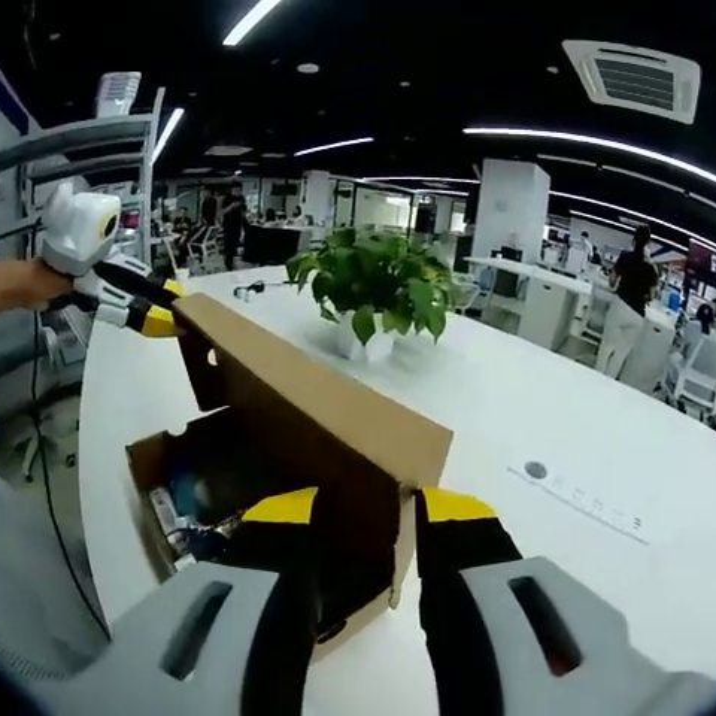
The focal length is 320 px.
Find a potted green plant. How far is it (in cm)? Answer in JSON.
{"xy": [384, 287], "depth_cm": 61.0}
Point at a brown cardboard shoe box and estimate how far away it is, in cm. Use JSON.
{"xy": [267, 436], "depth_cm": 33.4}
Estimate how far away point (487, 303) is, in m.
4.144
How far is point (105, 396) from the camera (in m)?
0.487
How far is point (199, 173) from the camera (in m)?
5.266
